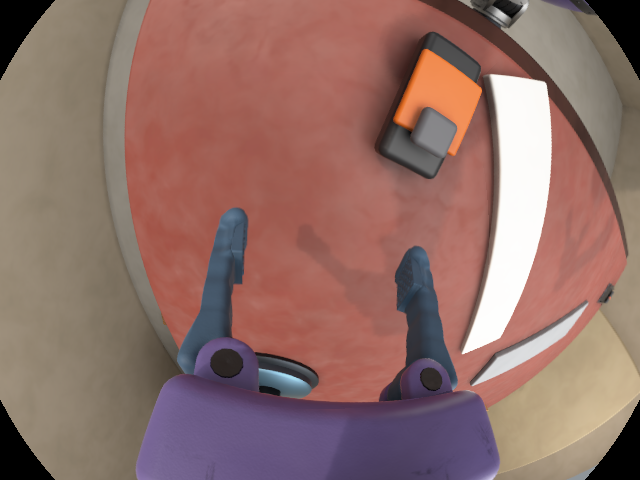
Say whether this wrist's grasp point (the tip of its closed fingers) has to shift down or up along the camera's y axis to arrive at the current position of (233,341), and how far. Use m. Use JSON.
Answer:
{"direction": "down", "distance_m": 0.026}

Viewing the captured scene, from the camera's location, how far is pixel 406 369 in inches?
2.42

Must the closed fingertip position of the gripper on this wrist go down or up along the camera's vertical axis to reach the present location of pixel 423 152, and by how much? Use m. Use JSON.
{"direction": "up", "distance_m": 0.075}

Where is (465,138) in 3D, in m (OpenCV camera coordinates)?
(0.148, -0.103, 0.167)

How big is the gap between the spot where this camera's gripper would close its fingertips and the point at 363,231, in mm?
99

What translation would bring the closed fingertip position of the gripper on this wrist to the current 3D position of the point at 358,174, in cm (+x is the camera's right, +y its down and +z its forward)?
(3.1, -6.5, 5.8)

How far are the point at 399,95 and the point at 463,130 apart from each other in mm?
59

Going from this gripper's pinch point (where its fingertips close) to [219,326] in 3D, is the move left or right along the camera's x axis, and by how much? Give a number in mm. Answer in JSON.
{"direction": "left", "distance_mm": 37}

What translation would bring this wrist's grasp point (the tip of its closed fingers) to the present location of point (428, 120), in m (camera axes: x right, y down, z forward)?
(0.071, -0.087, -0.014)

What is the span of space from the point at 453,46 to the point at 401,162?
0.395 feet

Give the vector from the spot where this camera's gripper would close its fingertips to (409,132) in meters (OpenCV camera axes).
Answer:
(0.065, -0.088, 0.009)

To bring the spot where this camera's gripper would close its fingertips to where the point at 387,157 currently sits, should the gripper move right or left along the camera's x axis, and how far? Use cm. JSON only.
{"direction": "right", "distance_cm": 5.0}

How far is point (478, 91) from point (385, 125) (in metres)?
0.09

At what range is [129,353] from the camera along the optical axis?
4.503ft

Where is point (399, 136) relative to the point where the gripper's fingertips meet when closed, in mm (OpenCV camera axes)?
(57, -84, 11)

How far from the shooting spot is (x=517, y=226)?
7.72 inches

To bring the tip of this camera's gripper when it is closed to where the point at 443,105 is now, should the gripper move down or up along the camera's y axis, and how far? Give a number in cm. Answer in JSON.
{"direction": "up", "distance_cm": 10.7}

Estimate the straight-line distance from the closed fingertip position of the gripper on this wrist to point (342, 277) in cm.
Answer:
13.0

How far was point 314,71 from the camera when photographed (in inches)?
5.73

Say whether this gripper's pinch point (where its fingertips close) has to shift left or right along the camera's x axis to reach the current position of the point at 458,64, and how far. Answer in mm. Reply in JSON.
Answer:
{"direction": "right", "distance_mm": 109}
